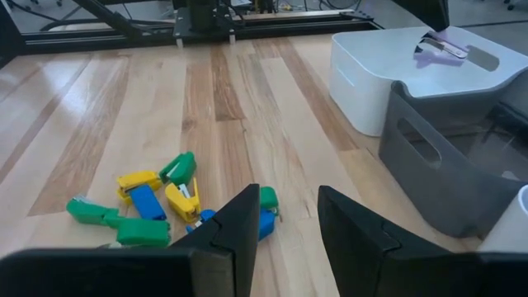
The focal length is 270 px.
<question>right of the claw: the remover at x=440, y=48?</question>
<answer>yes</answer>
<question>From this vantage point, how far off is the remover at x=440, y=48? Answer in a sentence.</question>
<answer>Relative to the camera, the remover at x=440, y=48 sits at a depth of 0.325 m.</answer>
